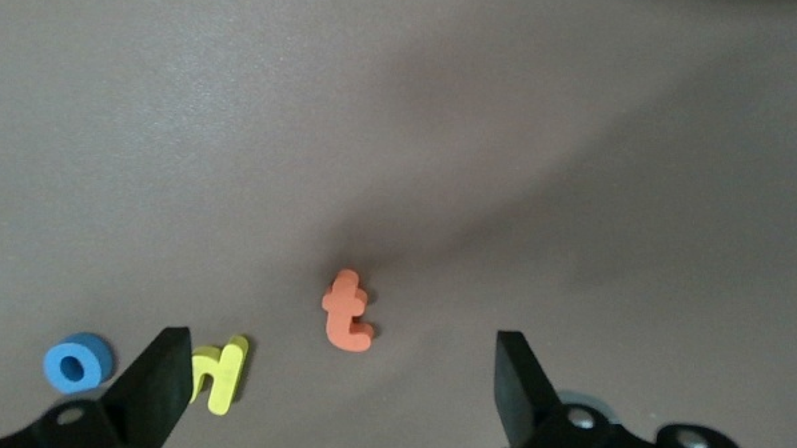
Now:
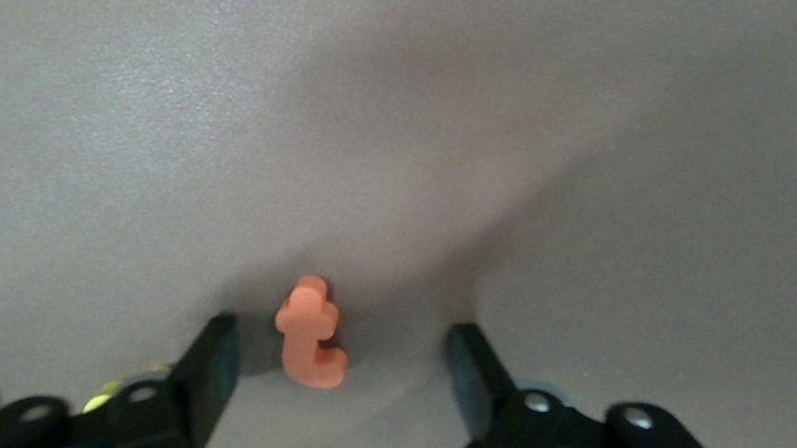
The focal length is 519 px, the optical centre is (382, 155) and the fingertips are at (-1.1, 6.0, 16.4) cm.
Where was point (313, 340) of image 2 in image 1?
[348, 316]
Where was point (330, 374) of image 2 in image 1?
[362, 341]
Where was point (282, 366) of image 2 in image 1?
[325, 333]
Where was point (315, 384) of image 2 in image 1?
[349, 348]
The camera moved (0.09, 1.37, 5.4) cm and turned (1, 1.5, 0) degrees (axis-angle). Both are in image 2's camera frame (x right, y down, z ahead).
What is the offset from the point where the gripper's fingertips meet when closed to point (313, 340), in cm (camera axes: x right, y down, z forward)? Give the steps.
Match in image 1: (348, 316)
Lens distortion: small
Without the rotation = (348, 316) rotated by (-1, -1.5, 0) degrees = (334, 326)
Disparity in x = 334 - 313 = 21 px
Pixels from centre = 334 - 382 = -48 px
Depth = (focal length * move right - pixels from centre * move ahead) / disparity = (519 * 0.09 - (-48) * 5.4) / 21 = (46.71 - (-259.2)) / 21 = 305.91 / 21 = 14.6 cm
Right of the camera = (x - centre x) * depth / focal length = (313 - 382) * 14.6 / 519 = -1.9 cm
Down from the camera = (y - centre y) * depth / focal length = (340 - 155) * 14.6 / 519 = 5.2 cm
From the fingertips = (right, down, depth) - fingertips = (-1.9, 5.2, 14.6) - (-1.1, 6.0, 16.4) = (-0.8, -0.8, -1.8) cm
Between the fingers? yes
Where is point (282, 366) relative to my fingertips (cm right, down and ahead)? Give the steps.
Match in image 1: (325, 333)
Lens distortion: small
Without the rotation = (325, 333) rotated by (-1, -1.5, 0) degrees = (311, 344)
Disparity in x = 311 - 282 = 29 px
Pixels from centre = 311 - 382 = -71 px
Depth = (focal length * move right - pixels from centre * move ahead) / disparity = (519 * 0.09 - (-71) * 5.4) / 29 = (46.71 - (-383.4)) / 29 = 430.11 / 29 = 14.8 cm
Right of the camera = (x - centre x) * depth / focal length = (282 - 382) * 14.8 / 519 = -2.9 cm
Down from the camera = (y - centre y) * depth / focal length = (366 - 155) * 14.8 / 519 = 6.0 cm
From the fingertips = (right, down, depth) - fingertips = (-2.9, 6.0, 14.8) - (-1.1, 6.0, 16.4) = (-1.8, 0.0, -1.6) cm
Between the fingers? yes
